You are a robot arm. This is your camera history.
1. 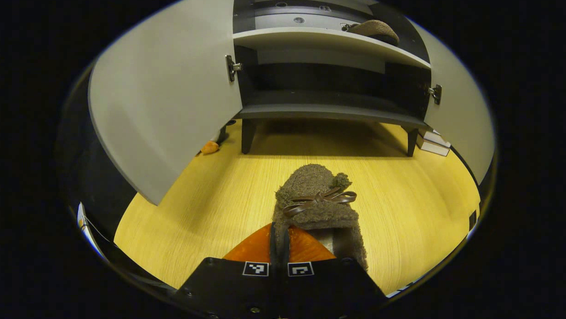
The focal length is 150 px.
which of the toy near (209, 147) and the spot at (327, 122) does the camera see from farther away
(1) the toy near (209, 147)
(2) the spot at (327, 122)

2

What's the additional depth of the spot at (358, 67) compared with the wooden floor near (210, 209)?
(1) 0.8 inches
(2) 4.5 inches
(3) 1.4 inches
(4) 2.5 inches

2

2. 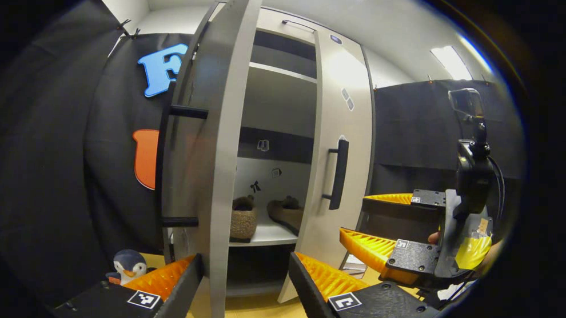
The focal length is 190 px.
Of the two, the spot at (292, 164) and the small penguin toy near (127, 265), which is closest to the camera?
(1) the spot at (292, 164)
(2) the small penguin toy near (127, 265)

2

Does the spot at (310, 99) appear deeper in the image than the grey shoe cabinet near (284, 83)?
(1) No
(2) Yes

2

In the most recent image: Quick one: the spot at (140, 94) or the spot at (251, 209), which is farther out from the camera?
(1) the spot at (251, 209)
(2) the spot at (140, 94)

2

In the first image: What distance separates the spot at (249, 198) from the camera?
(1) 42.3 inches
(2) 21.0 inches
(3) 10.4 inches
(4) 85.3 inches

3

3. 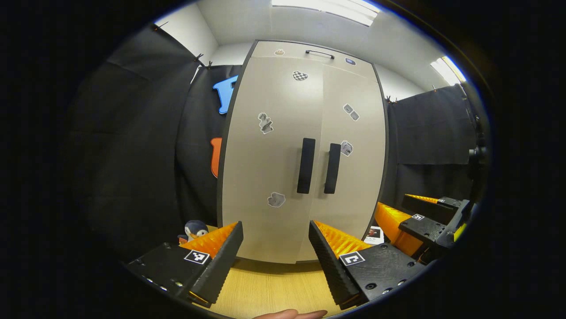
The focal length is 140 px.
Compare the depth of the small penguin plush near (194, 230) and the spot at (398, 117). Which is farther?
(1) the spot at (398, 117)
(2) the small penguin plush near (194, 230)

1

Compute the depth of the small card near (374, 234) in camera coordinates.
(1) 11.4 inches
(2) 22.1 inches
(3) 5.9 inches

2

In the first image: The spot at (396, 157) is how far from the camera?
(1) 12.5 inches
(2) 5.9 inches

1

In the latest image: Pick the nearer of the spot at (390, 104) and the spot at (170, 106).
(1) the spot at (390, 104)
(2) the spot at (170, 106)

2

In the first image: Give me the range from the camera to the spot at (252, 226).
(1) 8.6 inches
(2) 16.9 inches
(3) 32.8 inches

1

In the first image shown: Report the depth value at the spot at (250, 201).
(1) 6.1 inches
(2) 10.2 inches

2

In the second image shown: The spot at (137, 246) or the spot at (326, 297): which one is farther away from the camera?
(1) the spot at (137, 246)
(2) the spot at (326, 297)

1

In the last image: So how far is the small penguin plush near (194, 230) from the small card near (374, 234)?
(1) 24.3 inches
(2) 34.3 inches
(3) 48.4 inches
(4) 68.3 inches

2

